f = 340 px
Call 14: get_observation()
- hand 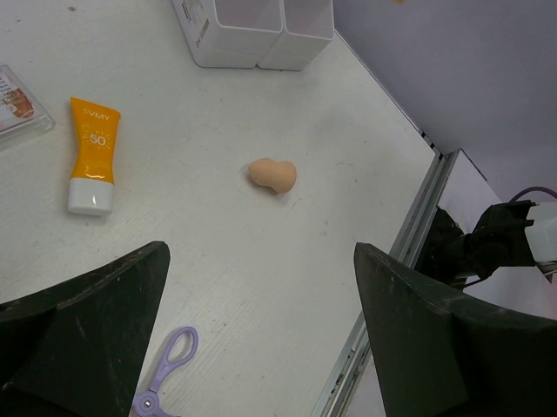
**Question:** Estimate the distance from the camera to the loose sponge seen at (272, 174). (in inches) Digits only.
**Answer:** 15.5

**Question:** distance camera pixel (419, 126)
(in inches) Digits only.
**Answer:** 28.2

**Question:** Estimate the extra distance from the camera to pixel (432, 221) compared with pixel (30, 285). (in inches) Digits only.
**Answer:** 11.7

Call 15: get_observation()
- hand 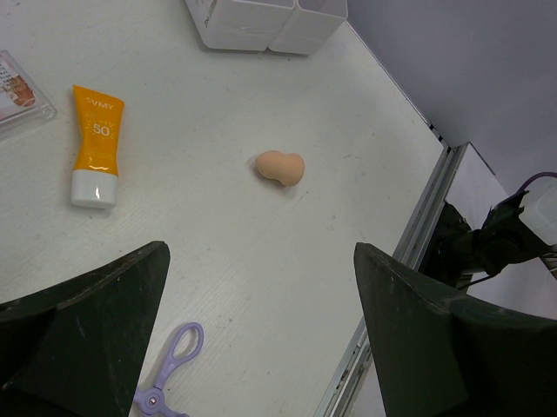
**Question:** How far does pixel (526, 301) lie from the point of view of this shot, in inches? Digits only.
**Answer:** 25.2

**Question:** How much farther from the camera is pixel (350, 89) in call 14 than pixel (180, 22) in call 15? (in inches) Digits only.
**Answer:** 6.9

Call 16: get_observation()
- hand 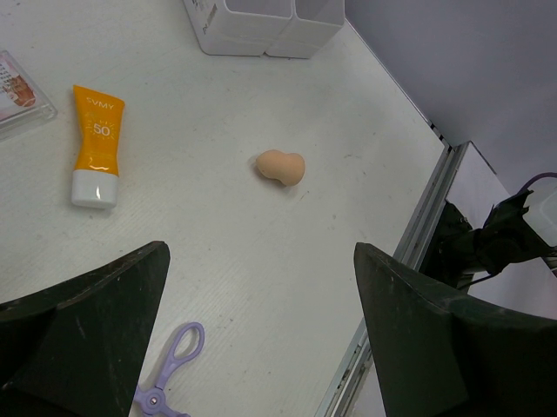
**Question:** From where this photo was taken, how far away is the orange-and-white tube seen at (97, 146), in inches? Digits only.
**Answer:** 11.4

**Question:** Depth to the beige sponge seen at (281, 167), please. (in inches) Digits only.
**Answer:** 15.1

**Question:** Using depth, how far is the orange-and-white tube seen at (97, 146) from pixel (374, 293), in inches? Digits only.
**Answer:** 10.5

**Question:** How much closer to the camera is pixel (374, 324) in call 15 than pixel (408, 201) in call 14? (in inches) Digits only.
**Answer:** 17.5

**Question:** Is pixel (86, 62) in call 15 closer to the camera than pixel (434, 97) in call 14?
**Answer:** yes

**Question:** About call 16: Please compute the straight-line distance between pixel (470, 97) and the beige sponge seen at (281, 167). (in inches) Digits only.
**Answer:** 18.6

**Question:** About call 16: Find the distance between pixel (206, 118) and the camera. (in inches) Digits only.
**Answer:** 15.2

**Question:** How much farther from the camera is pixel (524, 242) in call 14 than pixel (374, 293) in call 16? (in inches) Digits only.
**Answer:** 11.7

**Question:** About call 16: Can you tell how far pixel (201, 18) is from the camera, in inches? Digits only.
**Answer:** 15.4

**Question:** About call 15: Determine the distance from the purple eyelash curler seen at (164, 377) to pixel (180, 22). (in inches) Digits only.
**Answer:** 15.2

